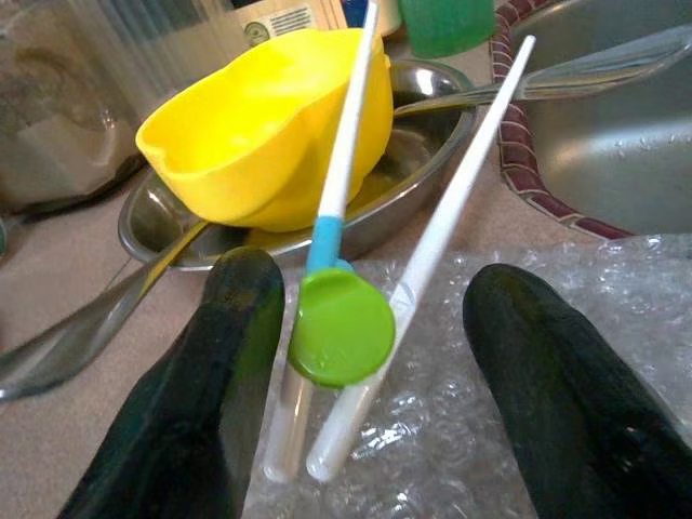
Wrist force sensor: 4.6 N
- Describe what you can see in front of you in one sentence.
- A pair of joined training chopsticks lies on plastic wrap between two dark gripper fingers, with a bowl in a metal dish, metal utensils and a sink behind them on a counter.
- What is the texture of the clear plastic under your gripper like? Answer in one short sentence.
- It is bumpy and shiny, like bubble wrap.
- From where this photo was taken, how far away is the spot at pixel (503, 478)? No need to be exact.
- 8 centimetres
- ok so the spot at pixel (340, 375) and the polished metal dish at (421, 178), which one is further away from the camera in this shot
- The polished metal dish at (421, 178)
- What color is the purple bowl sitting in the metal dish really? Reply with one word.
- Yellow
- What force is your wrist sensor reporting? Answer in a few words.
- 4.6 N
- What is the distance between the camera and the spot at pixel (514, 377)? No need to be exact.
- 8 centimetres
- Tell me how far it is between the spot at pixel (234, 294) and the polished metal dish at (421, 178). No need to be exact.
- 9 centimetres
